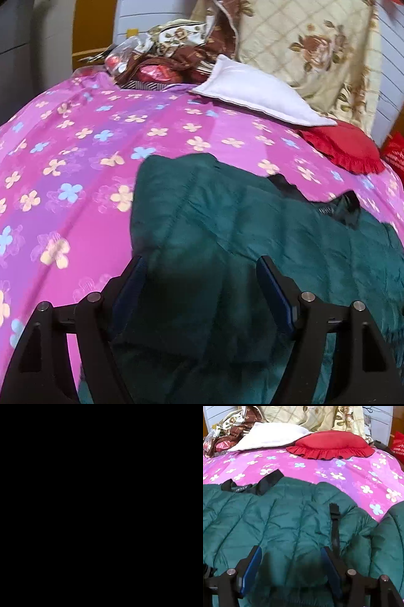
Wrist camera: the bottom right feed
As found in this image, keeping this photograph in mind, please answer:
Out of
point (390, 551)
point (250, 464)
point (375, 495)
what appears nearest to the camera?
point (390, 551)

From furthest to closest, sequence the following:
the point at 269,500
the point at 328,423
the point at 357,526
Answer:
the point at 328,423
the point at 269,500
the point at 357,526

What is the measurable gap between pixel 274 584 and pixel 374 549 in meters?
0.124

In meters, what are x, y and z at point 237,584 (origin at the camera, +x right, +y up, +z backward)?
(-0.041, -0.050, -0.056)

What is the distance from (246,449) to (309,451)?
324 mm

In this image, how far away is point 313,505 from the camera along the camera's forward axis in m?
0.182

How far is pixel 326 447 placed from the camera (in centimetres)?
42.2

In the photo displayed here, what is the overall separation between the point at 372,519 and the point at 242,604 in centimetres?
24.7

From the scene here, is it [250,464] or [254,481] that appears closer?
[254,481]

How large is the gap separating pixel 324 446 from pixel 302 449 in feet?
0.299

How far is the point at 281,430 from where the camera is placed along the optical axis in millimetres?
526

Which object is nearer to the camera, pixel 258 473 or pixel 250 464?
pixel 258 473

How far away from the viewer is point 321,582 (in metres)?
0.118

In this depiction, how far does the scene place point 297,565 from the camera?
0.127m

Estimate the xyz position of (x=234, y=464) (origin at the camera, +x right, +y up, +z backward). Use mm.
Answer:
(-286, 188, -430)

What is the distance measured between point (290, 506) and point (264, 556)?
8.5cm

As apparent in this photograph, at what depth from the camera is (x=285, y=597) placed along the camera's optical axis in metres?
0.108

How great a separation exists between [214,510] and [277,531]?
0.128 metres

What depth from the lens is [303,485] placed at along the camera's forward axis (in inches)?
9.67

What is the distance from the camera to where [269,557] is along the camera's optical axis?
0.443 feet

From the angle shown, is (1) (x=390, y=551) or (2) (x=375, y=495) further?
(2) (x=375, y=495)

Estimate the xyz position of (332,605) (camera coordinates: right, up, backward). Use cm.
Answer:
(3.8, -11.1, -10.1)

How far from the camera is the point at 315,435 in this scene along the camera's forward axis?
450mm
